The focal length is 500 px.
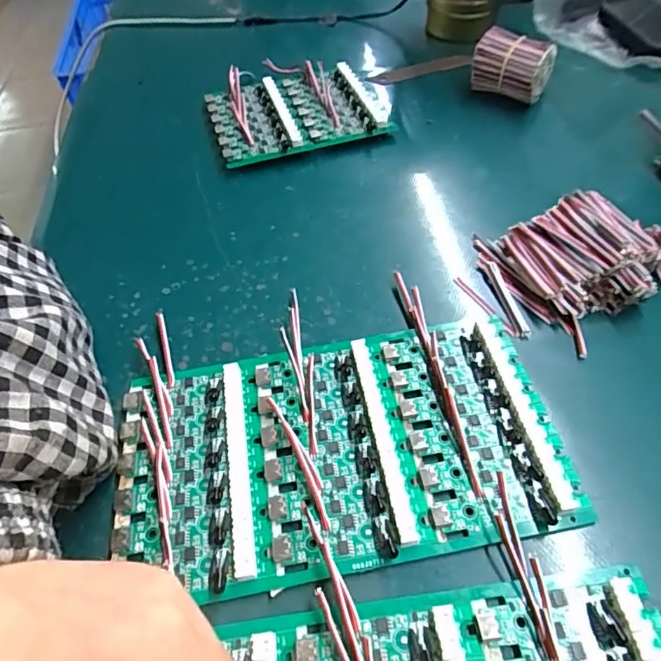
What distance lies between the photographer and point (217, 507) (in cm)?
20.8

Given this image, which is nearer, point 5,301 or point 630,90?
point 5,301

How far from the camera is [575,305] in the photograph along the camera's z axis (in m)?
0.25

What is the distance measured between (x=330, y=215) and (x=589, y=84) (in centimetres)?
27.7

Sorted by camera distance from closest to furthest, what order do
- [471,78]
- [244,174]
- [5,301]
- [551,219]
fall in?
[5,301] → [551,219] → [244,174] → [471,78]

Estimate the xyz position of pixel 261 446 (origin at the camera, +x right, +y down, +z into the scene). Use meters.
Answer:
(-0.031, 0.052, 0.223)

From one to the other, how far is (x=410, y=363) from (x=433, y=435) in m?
0.04

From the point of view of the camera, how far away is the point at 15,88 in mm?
2229

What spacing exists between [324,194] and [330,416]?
167mm

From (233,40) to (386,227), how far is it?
354 mm

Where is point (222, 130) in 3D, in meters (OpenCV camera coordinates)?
(-0.080, -0.147, 0.369)

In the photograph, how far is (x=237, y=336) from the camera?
26.6cm

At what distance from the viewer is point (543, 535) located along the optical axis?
19.6 cm

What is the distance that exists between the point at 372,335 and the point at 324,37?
402 millimetres

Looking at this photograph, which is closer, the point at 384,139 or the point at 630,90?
the point at 384,139

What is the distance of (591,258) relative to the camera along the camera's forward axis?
0.25 m

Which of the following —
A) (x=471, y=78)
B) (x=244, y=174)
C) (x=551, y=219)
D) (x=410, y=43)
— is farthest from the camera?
(x=410, y=43)

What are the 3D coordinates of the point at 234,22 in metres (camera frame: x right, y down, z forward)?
(-0.097, -0.311, 0.506)

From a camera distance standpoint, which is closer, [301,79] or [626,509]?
[626,509]

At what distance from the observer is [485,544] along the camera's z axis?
194 millimetres

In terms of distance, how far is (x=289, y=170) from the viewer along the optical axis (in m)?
0.36

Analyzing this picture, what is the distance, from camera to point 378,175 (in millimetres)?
345

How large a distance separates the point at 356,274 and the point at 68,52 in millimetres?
1427
